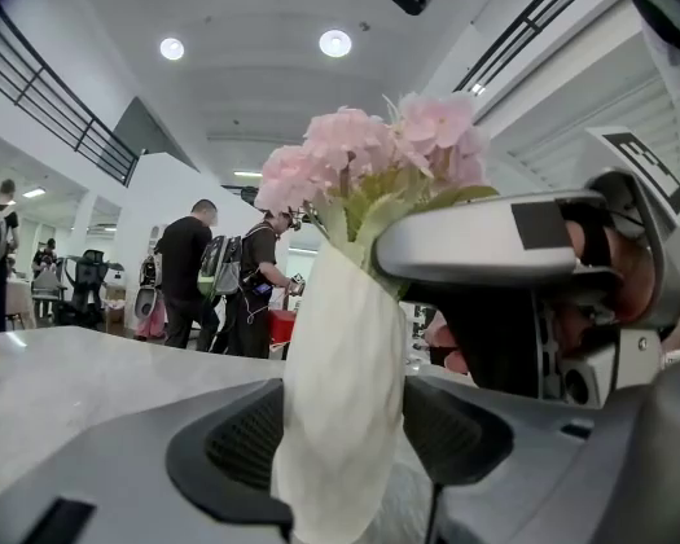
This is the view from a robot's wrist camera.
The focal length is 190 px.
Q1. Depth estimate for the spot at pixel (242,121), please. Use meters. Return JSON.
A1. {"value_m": 4.67}

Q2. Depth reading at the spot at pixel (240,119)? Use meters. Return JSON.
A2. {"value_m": 4.62}

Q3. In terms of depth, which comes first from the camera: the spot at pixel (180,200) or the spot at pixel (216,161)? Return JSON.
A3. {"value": "spot at pixel (180,200)"}

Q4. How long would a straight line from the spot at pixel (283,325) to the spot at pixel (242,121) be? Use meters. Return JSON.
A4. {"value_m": 6.40}

